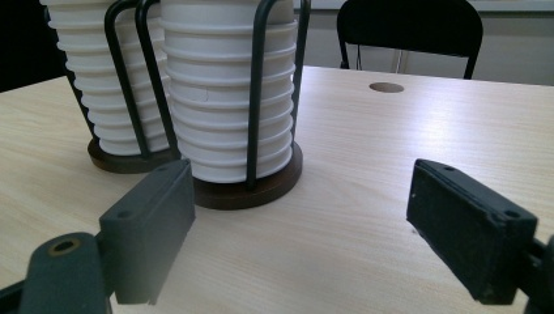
Q1. Along the optical axis, what's the offset from the spot at x=158, y=240 to the spot at x=409, y=249? In centimetres, please. Format: JSON
A1. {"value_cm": 9.1}

Q2. I want to know how far the stacks seen at x=225, y=92 is from the camera. In centimetres, please. Format: JSON
A2. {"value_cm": 16.6}

Q3. Does the camera see the spot at x=208, y=263 at a greater distance than the spot at x=316, y=175? Format: JSON
A3. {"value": false}

Q4. Is the separation between the spot at x=309, y=281 and the camera under 30 cm? Format: JSON
A4. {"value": true}

Q5. Give an estimate of the distance between the spot at x=195, y=71 and the stacks seen at x=225, y=92. In centimetres, please. Format: JSON
A5. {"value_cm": 2.0}

